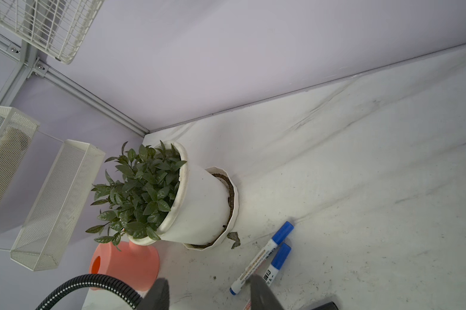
1. Suppose the blue cap near x=284, y=251 gets towed away from the potted plant. Which side of the blue cap near x=284, y=251 is at the back, left or right?
left
2. If the items were numbered upward starting from the bottom of the picture, which of the blue cap near x=284, y=251 or the potted plant gets the larger number?
the potted plant
3. If the potted plant were shoved sideways into the blue cap near x=284, y=251, which side of the potted plant would take the hit, left or right, as the camera sees it?
right
4. With a dark bar growing down from the image's top, would the potted plant stay uncovered longer than the blue cap near x=284, y=251?
no
